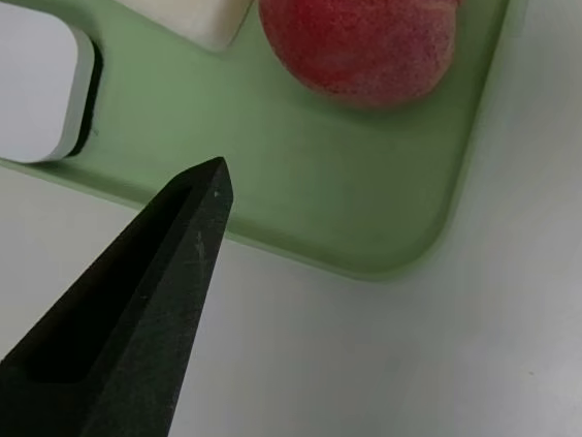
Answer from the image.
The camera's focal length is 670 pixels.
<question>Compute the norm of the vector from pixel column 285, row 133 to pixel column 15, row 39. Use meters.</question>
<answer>0.110 meters</answer>
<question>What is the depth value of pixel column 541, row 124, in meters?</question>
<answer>0.249 meters</answer>
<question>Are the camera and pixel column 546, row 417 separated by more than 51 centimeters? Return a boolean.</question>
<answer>False</answer>
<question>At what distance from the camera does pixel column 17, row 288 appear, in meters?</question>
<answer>0.331 meters</answer>
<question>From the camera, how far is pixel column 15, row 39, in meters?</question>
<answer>0.288 meters</answer>
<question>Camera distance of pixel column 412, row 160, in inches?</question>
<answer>10.4 inches</answer>
